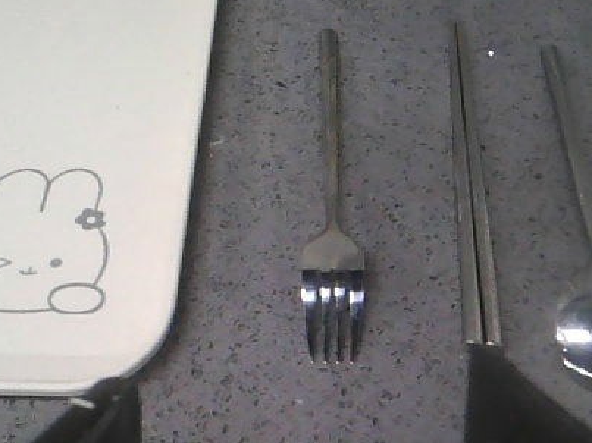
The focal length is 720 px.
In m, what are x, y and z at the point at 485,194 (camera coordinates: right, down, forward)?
(0.081, -0.012, 0.308)

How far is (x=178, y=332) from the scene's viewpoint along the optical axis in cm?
26.8

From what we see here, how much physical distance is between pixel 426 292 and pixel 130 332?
11.3cm

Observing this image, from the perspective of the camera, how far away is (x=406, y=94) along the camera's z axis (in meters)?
0.344

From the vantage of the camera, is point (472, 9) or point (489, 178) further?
point (472, 9)

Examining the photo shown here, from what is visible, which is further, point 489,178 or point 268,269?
point 489,178

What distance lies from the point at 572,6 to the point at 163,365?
11.14 inches

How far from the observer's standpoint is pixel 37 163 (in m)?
0.314

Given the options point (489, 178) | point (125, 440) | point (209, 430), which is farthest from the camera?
point (489, 178)

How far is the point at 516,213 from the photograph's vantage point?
302 mm

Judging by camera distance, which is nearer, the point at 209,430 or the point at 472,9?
the point at 209,430

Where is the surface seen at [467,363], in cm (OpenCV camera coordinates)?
(6.2, 5.1, 26.1)

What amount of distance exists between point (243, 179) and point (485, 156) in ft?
0.353

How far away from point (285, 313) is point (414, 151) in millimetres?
100

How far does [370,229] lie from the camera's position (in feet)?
0.975

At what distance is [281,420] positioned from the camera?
248 millimetres

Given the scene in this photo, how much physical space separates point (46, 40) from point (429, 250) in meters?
0.218

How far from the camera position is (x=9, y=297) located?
27.4 cm

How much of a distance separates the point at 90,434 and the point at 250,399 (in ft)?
0.539

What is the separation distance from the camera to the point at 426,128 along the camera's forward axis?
33.1cm

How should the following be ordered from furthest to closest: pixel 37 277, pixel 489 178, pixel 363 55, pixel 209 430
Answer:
pixel 363 55 > pixel 489 178 > pixel 37 277 > pixel 209 430

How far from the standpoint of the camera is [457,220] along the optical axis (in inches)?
11.77

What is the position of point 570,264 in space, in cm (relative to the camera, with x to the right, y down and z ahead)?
(10.8, 1.7, 28.7)
